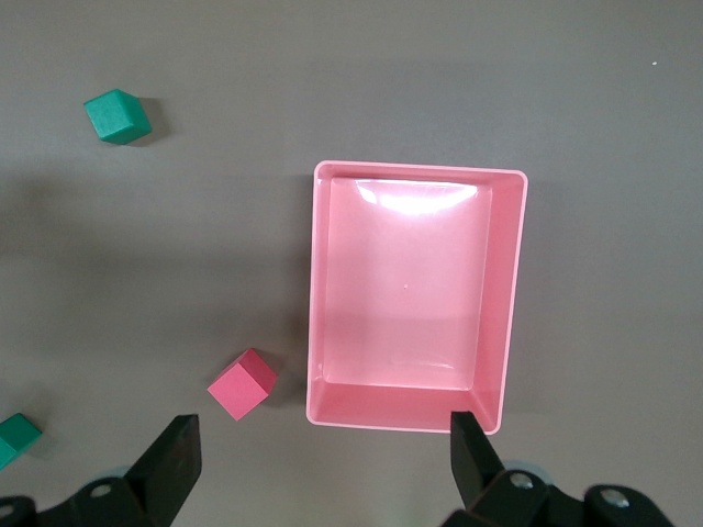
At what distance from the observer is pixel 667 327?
0.592 m

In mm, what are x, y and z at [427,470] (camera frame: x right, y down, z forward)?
(112, 311, 641)

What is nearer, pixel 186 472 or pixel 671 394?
pixel 186 472

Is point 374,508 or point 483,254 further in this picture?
point 374,508

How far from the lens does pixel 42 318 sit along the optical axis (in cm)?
62.4

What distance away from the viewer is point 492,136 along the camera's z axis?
1.838 feet

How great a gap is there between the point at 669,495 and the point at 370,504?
0.448 meters

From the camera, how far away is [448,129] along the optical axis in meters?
0.561

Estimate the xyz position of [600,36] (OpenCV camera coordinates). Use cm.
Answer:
(31.3, -29.1, 53.6)

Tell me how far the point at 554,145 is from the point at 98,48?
619mm

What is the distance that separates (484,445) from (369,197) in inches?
18.77

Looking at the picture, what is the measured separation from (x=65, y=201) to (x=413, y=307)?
1.686ft

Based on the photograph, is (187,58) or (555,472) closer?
(187,58)

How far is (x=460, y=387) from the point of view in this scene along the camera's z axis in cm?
61.6

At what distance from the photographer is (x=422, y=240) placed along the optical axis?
22.98 inches

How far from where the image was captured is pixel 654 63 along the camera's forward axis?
538 millimetres

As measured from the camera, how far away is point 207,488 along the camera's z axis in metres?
0.661

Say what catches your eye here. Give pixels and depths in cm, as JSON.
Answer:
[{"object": "pink bin", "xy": [509, 298], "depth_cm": 50.3}]
